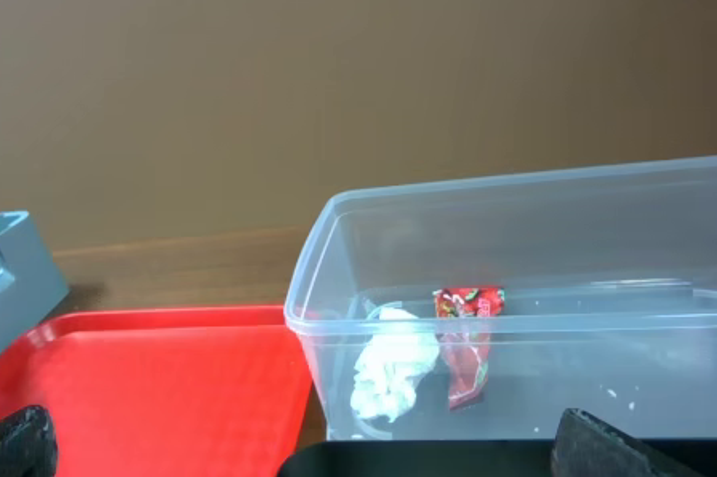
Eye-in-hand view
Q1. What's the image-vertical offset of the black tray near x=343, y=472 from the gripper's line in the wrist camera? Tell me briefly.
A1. Estimate: 159 mm down.

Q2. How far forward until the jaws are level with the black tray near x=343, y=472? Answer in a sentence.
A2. I'd say 131 mm.

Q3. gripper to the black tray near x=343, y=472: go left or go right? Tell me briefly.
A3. right

